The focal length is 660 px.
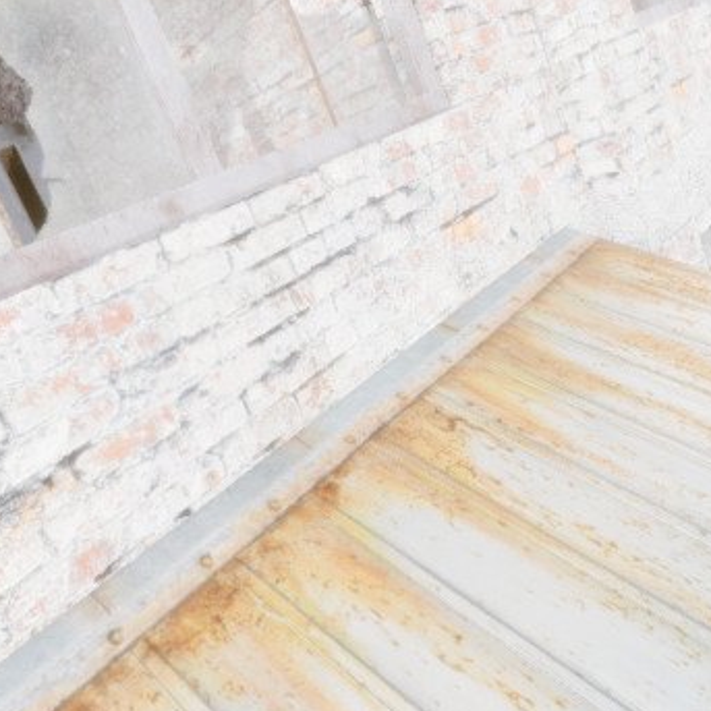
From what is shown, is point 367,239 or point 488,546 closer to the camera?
point 488,546

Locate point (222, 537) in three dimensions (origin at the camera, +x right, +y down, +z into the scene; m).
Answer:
(-0.34, 0.46, 1.66)

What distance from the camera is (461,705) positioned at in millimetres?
1394

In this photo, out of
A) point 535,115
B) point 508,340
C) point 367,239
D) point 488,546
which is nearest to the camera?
point 488,546

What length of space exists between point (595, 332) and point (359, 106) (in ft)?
6.17

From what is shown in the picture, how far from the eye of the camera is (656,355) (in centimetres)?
239

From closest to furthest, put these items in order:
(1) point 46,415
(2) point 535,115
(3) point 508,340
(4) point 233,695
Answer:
(4) point 233,695 < (1) point 46,415 < (3) point 508,340 < (2) point 535,115

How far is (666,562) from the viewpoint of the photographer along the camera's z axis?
1711 millimetres

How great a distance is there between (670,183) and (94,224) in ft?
9.85

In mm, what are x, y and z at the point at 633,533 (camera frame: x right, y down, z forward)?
(685, 443, 1773)

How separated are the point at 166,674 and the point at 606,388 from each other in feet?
5.14

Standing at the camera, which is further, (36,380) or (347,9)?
(347,9)

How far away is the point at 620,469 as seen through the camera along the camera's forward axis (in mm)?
1950

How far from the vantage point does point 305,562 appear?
1626mm

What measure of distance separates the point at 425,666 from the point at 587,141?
104 inches

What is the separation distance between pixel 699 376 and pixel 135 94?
420 cm

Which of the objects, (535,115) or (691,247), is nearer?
(535,115)

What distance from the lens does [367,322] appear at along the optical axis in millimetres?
2220

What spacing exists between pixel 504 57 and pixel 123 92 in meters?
3.15

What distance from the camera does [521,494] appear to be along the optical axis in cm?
185

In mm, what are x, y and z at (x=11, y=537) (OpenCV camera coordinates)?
(-756, 397, 1397)

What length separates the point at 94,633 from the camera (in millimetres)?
1439

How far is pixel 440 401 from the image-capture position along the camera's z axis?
7.00 ft
